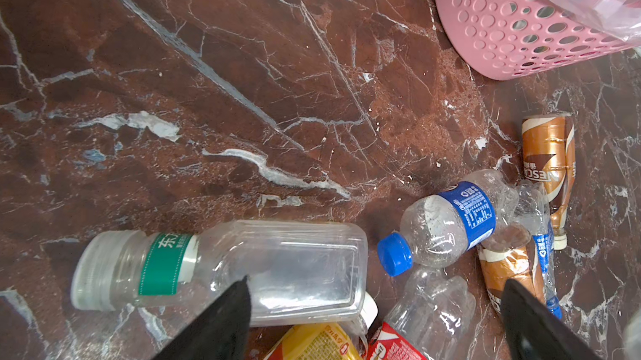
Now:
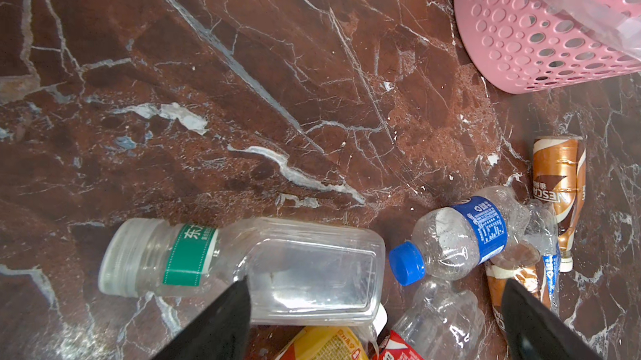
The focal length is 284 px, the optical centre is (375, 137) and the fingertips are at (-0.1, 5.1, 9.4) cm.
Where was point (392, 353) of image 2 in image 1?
[384, 343]
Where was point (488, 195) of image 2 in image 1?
[476, 179]
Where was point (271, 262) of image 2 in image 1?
[252, 264]
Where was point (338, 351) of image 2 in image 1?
[325, 347]
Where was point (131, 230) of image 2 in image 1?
[102, 244]
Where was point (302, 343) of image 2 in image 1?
[290, 342]
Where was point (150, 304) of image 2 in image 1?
[133, 316]
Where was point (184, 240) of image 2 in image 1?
[158, 249]
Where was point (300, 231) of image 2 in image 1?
[280, 231]
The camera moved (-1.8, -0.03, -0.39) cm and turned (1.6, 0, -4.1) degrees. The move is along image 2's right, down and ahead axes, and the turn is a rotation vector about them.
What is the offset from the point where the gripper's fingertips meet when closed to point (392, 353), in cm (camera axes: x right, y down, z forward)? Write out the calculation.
In image 1: (384, 343)
Lens distortion: small
Without the rotation = (384, 343) rotated by (-1.6, 0, 4.1) degrees = (369, 355)
Disparity in x = 369 − 392 = -23 px
Pixels from centre = 369 − 375 = -6 px
Depth = (focal length × move right − pixels from centre × move ahead) / disparity = (284 × (-1.8) − (-6) × (-0.39)) / (-23) = (-511.2 − 2.34) / (-23) = -513.54 / (-23) = 22.3 cm
Right of the camera ≈ 1.3 cm
Down from the camera ≈ 15.9 cm
From the fingertips = (right, down, depth) − fingertips = (1.3, 15.9, 22.3) − (-0.1, 5.1, 9.4) = (1.4, 10.8, 12.9) cm
Between the fingers? no
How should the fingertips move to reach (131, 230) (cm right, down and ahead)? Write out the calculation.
In image 1: (102, 244)
Lens distortion: small
Without the rotation = (102, 244) rotated by (-1.6, 0, 4.1) degrees = (92, 233)
Disparity in x = 92 − 131 = -39 px
Pixels from centre = 92 − 375 = -283 px
Depth = (focal length × move right − pixels from centre × move ahead) / disparity = (284 × (-1.8) − (-283) × (-0.39)) / (-39) = (-511.2 − 110.37) / (-39) = -621.57 / (-39) = 15.9 cm
Right of the camera ≈ -13.7 cm
Down from the camera ≈ 4.9 cm
From the fingertips = (right, down, depth) − fingertips = (-13.7, 4.9, 15.9) − (-0.1, 5.1, 9.4) = (-13.6, -0.2, 6.5) cm
Between the fingers? no
